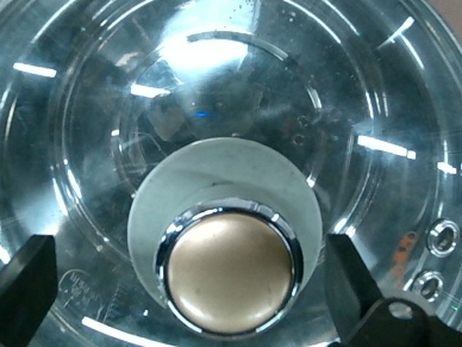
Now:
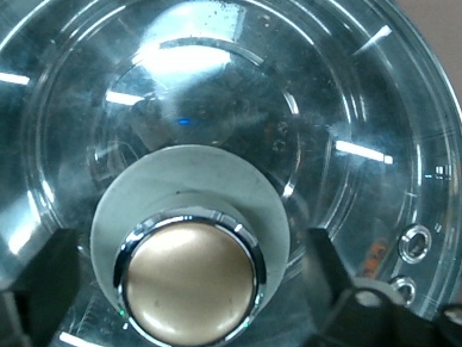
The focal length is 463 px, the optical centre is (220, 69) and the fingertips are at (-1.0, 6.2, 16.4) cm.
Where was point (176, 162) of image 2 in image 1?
[213, 155]
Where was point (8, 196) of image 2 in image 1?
[36, 185]
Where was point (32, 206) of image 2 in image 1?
[58, 195]
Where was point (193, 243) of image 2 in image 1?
[233, 233]
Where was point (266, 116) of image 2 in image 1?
[287, 109]
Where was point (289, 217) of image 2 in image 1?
[320, 210]
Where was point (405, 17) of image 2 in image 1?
[435, 12]
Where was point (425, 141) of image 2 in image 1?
[451, 136]
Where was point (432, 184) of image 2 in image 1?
[457, 180]
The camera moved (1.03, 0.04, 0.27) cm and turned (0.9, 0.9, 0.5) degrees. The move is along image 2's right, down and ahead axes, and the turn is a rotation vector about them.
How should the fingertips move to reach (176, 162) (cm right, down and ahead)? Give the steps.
In image 1: (213, 155)
Lens distortion: small
Corrected for the turn = (213, 155) rotated by (-0.9, -0.9, -0.5) degrees = (206, 163)
Parallax in x = 206 - 176 = 30 px
Pixels from centre = 206 - 220 = -14 px
Depth = (focal length * move right - pixels from centre * move ahead) / parallax = (463 * 1.03 - (-14) * 0.27) / 30 = (476.89 - (-3.78)) / 30 = 480.67 / 30 = 16.0 cm
Right of the camera = (x - centre x) * depth / focal length = (176 - 220) * 16.0 / 463 = -1.5 cm
Down from the camera = (y - centre y) * depth / focal length = (162 - 69) * 16.0 / 463 = 3.2 cm
From the fingertips = (right, down, depth) - fingertips = (-1.5, 3.2, 16.0) - (-1.0, 6.2, 16.4) = (-0.5, -3.0, -0.4) cm
If I closed now, would that point be between the fingertips? no
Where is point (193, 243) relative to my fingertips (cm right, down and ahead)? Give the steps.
In image 1: (233, 233)
Lens distortion: small
Corrected for the turn = (233, 233) rotated by (-0.9, -0.9, -0.5) degrees = (227, 241)
Parallax in x = 227 - 193 = 34 px
Pixels from centre = 227 - 220 = 7 px
Depth = (focal length * move right - pixels from centre * move ahead) / parallax = (463 * 1.03 - 7 * 0.27) / 34 = (476.89 - 1.89) / 34 = 475 / 34 = 14.0 cm
Right of the camera = (x - centre x) * depth / focal length = (193 - 220) * 14.0 / 463 = -0.8 cm
Down from the camera = (y - centre y) * depth / focal length = (243 - 69) * 14.0 / 463 = 5.3 cm
From the fingertips = (right, down, depth) - fingertips = (-0.8, 5.3, 14.0) - (-1.0, 6.2, 16.4) = (0.2, -0.9, -2.4) cm
If I closed now, would that point be between the fingertips? maybe
